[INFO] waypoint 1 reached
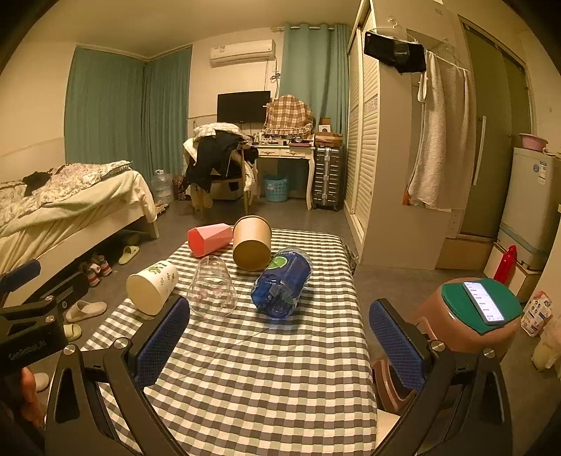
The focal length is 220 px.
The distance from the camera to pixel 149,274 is 27.6 centimeters.
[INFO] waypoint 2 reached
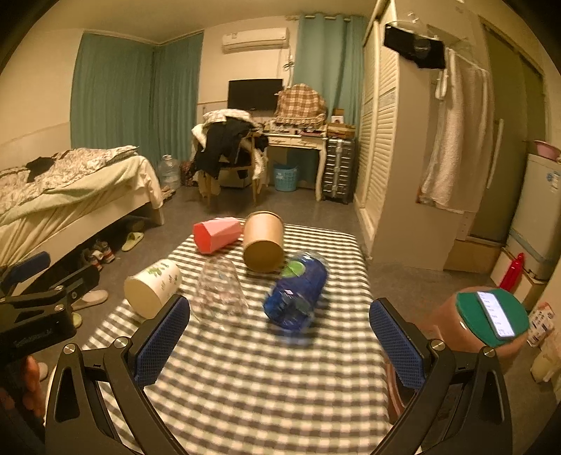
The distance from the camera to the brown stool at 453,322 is 34.0 centimeters.
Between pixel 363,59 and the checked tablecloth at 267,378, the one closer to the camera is the checked tablecloth at 267,378.
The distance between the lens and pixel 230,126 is 148.9 centimeters.
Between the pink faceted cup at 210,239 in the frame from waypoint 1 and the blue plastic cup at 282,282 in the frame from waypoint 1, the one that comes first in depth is the blue plastic cup.
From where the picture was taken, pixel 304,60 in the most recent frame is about 203.9 centimeters away.
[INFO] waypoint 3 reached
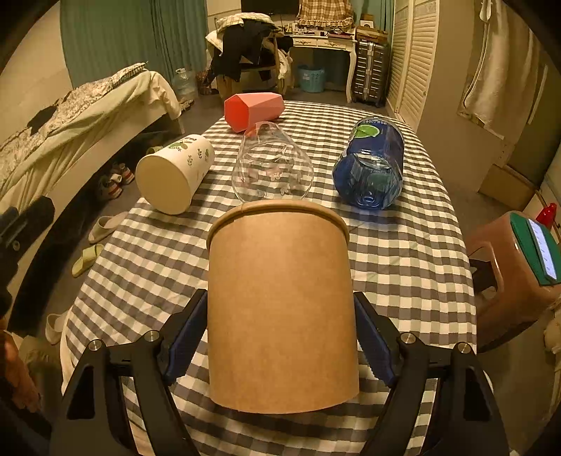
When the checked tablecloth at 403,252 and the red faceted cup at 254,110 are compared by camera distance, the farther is the red faceted cup.
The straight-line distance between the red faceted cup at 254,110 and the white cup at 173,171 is 18.8 centimeters.
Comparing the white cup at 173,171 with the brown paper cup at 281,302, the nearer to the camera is the brown paper cup.
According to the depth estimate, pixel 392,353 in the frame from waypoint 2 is 7.7 centimeters from the camera.
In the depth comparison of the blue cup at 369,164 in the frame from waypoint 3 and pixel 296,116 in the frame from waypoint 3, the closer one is the blue cup at 369,164 in the frame from waypoint 3.
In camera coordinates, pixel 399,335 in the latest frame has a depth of 7.1 centimeters.
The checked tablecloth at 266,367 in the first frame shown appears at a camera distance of 22.1 centimeters.
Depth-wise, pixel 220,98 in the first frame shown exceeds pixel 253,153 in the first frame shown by 45.4 centimeters.
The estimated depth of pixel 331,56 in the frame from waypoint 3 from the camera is 171.7 centimeters.
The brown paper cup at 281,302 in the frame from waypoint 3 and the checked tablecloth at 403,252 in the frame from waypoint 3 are 14.5 centimeters apart.
